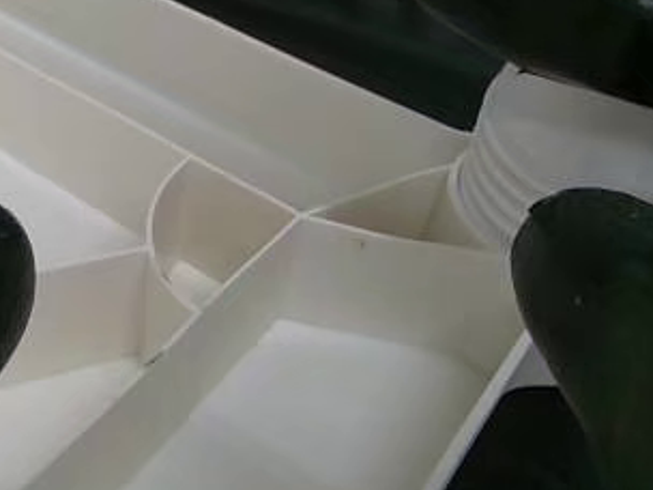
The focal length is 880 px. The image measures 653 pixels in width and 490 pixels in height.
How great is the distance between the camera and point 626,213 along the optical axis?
0.092 metres

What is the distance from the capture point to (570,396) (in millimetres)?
95

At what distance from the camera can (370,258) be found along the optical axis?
0.202m

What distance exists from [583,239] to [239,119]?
0.171 m

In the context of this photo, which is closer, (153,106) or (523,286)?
(523,286)

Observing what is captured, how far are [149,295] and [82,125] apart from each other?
0.058 meters

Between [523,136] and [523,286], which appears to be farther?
[523,136]

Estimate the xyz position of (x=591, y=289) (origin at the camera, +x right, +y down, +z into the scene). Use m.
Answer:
(0.025, 0.004, 0.090)

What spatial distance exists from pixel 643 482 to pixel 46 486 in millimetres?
104

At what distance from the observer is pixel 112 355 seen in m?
0.192

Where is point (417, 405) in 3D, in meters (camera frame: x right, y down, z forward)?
(0.019, 0.034, 0.198)

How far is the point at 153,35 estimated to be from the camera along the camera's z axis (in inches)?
10.00

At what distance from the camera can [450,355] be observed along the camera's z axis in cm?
20.8

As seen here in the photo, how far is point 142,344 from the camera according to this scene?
194mm

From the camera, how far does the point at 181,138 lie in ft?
0.829

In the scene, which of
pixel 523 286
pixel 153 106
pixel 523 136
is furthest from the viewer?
pixel 153 106

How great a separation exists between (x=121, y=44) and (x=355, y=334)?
12.0 cm

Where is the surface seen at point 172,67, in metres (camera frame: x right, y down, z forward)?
(-0.046, -0.053, 0.256)

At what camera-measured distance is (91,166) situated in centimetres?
22.5

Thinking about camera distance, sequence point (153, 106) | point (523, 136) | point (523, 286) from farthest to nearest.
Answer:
point (153, 106) > point (523, 136) > point (523, 286)

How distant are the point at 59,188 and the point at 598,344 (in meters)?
0.176

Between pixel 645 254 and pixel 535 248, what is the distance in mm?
19
